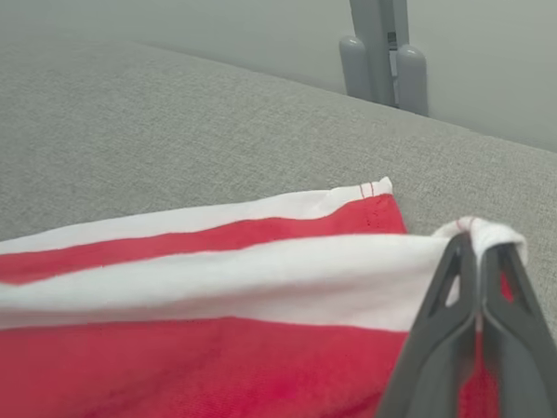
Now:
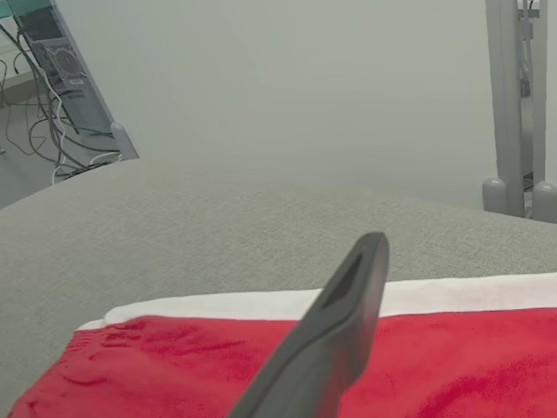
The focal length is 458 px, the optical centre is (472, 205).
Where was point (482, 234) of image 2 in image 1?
[272, 119]
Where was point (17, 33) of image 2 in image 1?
out of view
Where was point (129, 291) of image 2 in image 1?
out of view
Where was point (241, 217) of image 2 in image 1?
out of view
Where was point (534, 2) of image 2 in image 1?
out of view
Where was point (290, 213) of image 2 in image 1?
[32, 84]
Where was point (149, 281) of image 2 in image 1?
out of view
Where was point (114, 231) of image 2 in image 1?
out of view
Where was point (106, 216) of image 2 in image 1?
out of view
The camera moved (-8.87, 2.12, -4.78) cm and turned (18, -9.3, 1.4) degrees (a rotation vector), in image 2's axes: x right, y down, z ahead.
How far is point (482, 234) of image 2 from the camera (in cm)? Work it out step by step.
Match in image 1: (272, 119)
Lens distortion: small
Without the rotation = (272, 119) rotated by (-18, 9.3, -1.4) degrees = (357, 269)
Disparity in x = 357 - 482 = -125 px
Pixels from centre = 357 - 472 = -115 px
Depth = (focal length * move right - pixels from centre * move ahead) / disparity = (458 * (-8.87) - (-115) * (-4.78)) / (-125) = (-4062.46 - 549.7) / (-125) = -4612.16 / (-125) = 36.9 cm
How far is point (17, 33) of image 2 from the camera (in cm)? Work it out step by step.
Match in image 1: out of view, so can't triangulate
Estimated depth ~ 120.3 cm
